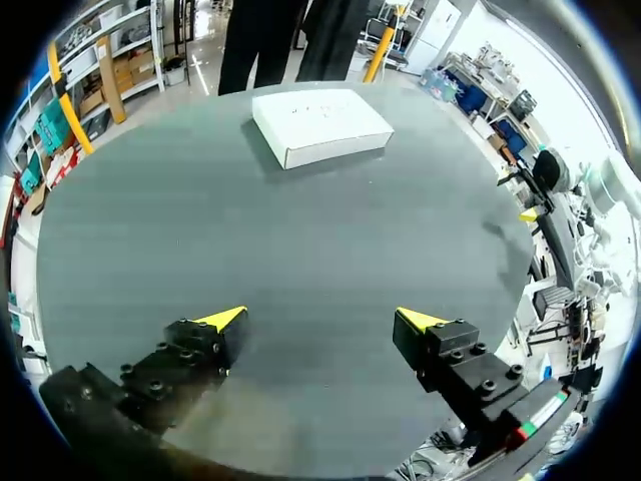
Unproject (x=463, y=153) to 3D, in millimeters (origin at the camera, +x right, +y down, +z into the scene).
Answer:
(381, -221, 449)

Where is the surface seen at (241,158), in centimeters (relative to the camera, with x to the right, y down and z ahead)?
(-11.3, -10.8, 26.9)

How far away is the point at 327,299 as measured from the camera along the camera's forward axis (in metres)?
0.219

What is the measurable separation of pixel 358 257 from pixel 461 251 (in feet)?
0.639

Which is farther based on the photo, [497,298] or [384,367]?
[497,298]

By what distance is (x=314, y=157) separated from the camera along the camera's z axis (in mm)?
286

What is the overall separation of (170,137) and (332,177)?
0.280 m

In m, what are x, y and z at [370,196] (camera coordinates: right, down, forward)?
(0.068, -0.055, 0.292)

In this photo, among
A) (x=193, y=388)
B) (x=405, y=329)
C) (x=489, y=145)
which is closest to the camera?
(x=193, y=388)

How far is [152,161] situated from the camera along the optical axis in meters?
0.233

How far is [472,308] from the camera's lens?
25.8 cm

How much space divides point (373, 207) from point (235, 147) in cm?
21.7

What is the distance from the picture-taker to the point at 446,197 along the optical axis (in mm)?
341

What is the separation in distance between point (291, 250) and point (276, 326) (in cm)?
8.5

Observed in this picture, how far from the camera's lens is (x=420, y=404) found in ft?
0.597

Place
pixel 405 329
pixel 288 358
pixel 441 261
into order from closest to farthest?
pixel 405 329 < pixel 288 358 < pixel 441 261

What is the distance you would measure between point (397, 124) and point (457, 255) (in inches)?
11.99

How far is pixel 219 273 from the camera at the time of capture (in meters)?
0.203

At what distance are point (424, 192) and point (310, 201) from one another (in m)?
0.201

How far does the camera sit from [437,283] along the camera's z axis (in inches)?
10.26

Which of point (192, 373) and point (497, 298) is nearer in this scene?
point (192, 373)

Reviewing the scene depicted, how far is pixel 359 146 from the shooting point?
1.024ft
